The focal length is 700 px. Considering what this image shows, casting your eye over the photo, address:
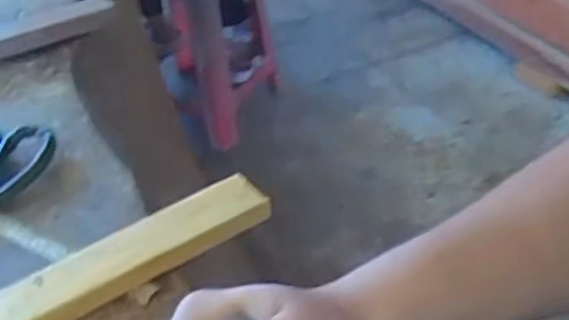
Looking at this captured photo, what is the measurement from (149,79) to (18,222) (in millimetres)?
343

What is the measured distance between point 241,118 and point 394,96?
0.442m

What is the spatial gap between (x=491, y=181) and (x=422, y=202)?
17.9 centimetres

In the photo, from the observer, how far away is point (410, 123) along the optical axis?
6.087 feet

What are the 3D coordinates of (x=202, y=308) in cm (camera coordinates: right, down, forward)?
(-3.7, 6.7, 30.9)

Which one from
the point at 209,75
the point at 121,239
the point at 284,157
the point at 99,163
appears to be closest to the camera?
the point at 121,239

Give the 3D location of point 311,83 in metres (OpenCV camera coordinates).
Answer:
(0.076, -0.221, 2.036)

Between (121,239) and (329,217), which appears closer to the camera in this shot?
(121,239)

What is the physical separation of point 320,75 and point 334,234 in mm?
677

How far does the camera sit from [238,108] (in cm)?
190.4

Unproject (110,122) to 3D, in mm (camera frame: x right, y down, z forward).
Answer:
(-167, -36, 664)

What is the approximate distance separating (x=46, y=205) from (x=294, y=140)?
127.8 cm

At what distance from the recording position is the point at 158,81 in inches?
33.34

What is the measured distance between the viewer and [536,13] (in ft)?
6.258

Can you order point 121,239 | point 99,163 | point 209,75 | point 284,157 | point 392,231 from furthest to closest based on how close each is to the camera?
point 209,75 > point 284,157 > point 392,231 > point 99,163 > point 121,239

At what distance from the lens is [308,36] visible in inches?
89.29

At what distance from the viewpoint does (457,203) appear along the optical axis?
1.577 meters

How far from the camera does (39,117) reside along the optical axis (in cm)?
65.7

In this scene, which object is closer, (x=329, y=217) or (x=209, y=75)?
(x=329, y=217)

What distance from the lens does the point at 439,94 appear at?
1.955m

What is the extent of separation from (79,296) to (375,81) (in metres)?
1.678

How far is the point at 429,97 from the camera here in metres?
1.946
